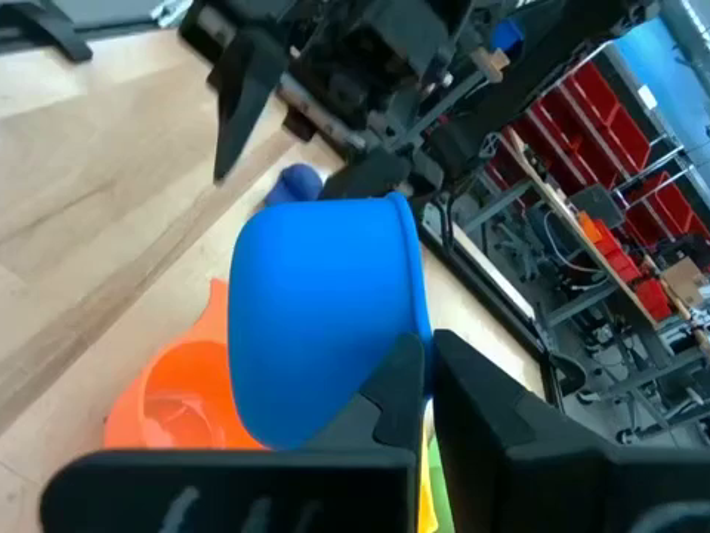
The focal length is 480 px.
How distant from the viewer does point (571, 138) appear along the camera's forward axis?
3943 millimetres

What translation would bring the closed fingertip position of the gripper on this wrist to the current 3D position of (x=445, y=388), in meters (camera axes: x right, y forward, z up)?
(0.001, -0.026, -0.002)

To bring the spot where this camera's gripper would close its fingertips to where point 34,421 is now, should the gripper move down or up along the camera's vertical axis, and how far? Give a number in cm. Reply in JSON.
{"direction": "down", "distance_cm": 5.5}

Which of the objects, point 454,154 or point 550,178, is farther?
point 550,178

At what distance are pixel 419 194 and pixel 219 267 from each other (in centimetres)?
16.7

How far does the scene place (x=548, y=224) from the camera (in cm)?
373.8

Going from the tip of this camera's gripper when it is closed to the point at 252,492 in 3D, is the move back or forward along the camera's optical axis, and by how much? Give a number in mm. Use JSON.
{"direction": "back", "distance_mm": 73}

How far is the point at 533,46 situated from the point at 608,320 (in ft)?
13.92

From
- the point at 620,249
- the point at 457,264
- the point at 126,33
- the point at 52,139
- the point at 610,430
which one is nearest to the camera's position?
the point at 52,139

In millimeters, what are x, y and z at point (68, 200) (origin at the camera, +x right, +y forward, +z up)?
(-187, 318, 43)

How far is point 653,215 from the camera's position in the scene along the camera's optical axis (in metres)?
4.07

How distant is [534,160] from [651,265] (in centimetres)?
115.0

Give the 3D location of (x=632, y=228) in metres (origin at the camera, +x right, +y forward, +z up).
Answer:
(2.491, 4.184, 0.338)

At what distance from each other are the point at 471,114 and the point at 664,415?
386.4cm

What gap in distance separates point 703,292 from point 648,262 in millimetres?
445

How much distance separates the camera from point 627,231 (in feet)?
13.74

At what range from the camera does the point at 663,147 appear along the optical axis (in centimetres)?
399.6

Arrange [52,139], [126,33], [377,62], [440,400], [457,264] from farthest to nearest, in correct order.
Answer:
[457,264] → [126,33] → [52,139] → [377,62] → [440,400]

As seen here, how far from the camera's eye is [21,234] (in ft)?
0.93

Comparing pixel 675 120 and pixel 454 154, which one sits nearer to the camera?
pixel 454 154

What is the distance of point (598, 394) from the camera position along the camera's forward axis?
359.1 centimetres

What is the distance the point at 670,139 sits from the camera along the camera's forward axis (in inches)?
155.77

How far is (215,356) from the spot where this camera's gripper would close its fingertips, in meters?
0.20

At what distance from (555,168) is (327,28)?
4059 millimetres

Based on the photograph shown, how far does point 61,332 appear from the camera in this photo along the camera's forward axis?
0.27 metres

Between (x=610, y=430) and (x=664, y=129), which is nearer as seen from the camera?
(x=610, y=430)

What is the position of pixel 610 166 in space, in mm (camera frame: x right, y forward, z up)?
(2172, 3977, 849)
